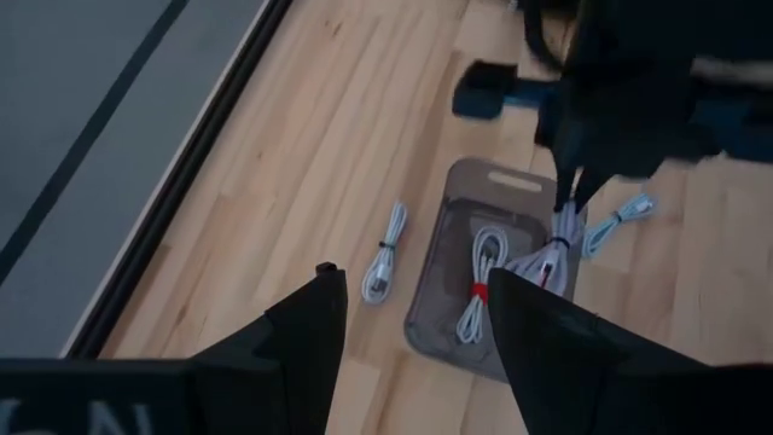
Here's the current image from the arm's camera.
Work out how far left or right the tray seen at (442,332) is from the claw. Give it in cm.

4.6 cm right.

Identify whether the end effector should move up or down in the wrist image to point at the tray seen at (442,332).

Down.

